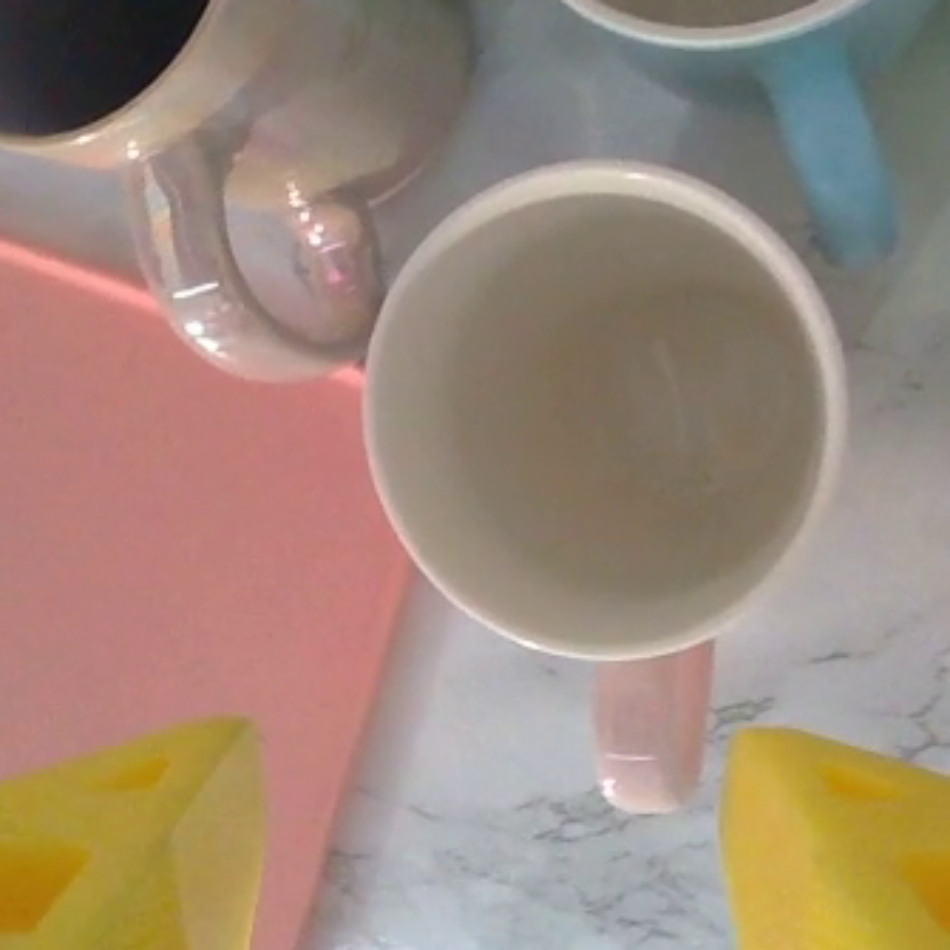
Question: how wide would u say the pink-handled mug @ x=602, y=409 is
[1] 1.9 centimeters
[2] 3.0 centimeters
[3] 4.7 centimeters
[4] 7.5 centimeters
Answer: 4

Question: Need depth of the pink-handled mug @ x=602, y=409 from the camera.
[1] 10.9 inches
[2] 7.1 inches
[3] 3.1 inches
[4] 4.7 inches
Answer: 1

